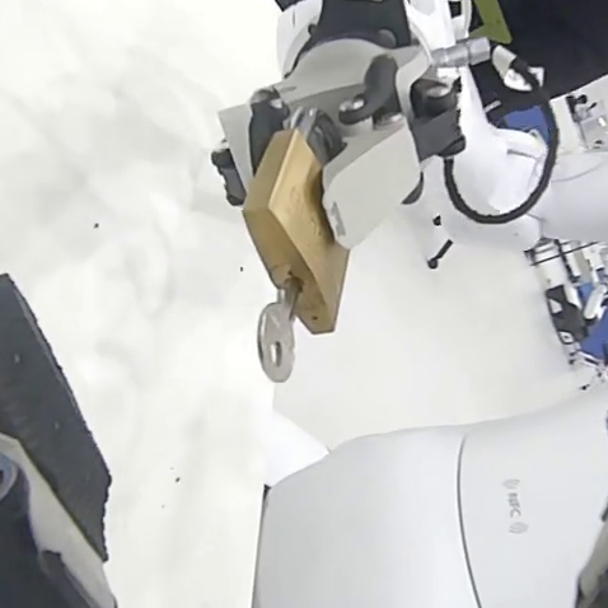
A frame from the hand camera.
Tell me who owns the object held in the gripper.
The photo can't show that.
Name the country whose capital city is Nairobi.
Nairobi is the capital of Kenya.
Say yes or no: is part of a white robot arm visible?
Yes, it is.
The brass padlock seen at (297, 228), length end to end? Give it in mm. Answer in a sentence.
The physical length of the brass padlock seen at (297, 228) comes to roughly 50mm.
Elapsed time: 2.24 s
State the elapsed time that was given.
2.24 s
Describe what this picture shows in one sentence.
A robot gripper holds a brass padlock with a key in it above a white surface, with white robot arm parts nearby.
